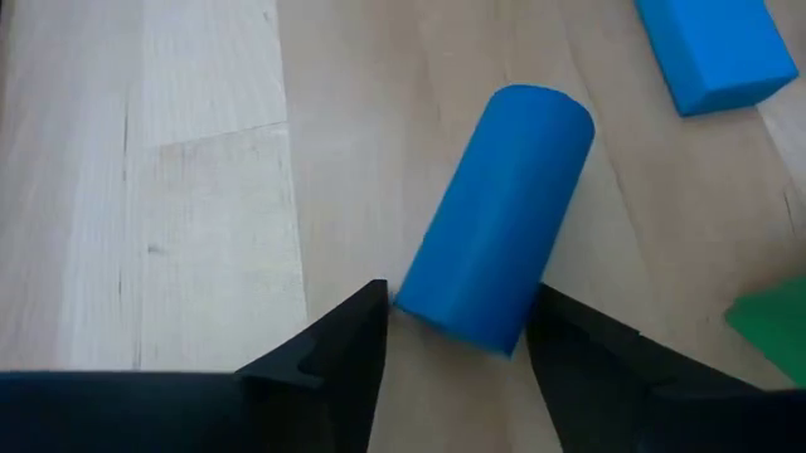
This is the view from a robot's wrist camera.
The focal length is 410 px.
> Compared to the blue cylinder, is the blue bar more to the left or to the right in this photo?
Right.
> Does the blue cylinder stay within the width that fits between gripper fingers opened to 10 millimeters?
No.
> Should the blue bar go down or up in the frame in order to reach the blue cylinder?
Down.
